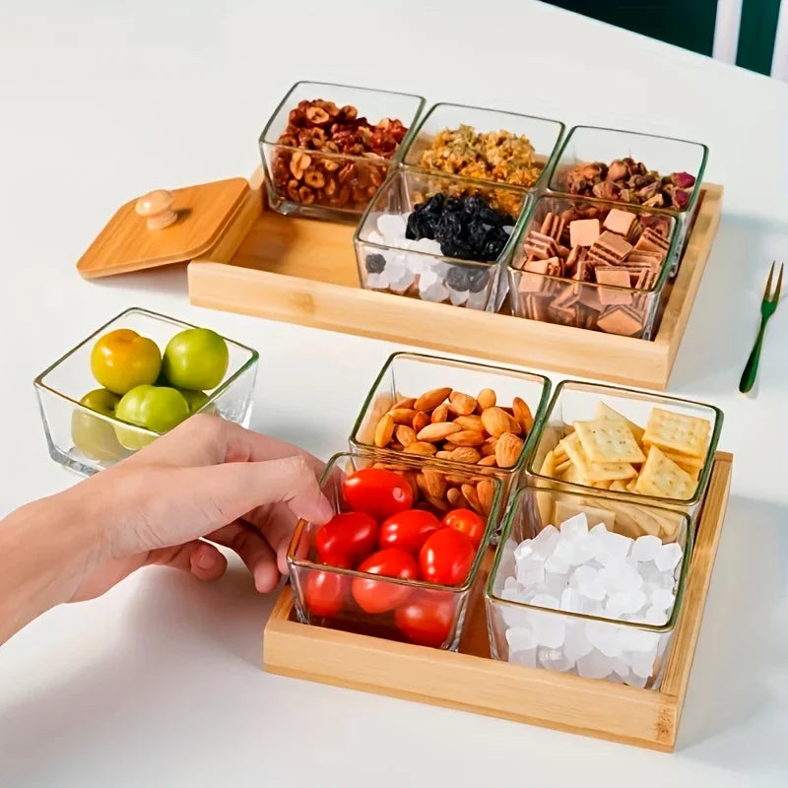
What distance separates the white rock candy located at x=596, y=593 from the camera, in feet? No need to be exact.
3 feet.

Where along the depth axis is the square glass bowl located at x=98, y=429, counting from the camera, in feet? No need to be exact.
4 feet.

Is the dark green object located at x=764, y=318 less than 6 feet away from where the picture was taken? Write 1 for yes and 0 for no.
1

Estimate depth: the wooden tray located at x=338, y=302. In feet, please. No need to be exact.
4 feet.

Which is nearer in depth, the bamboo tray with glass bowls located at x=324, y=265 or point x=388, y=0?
The bamboo tray with glass bowls located at x=324, y=265.

